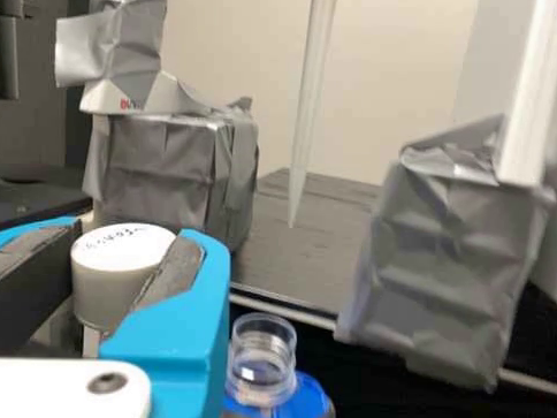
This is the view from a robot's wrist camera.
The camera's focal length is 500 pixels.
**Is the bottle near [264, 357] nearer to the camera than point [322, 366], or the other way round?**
Depth-wise, of point [322, 366] and the bottle near [264, 357], the nearer is the bottle near [264, 357].

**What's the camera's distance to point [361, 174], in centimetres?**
Point [361, 174] has a depth from the camera of 85.5 centimetres.

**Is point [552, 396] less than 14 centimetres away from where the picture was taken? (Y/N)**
N

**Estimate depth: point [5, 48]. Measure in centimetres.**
From the viewpoint of this photo, point [5, 48] is 42.9 centimetres away.

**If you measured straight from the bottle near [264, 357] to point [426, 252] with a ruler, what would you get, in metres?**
Between the bottle near [264, 357] and point [426, 252], the distance is 0.109 metres.

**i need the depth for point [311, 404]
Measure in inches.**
Seen from the camera, point [311, 404] lies at a depth of 10.7 inches.

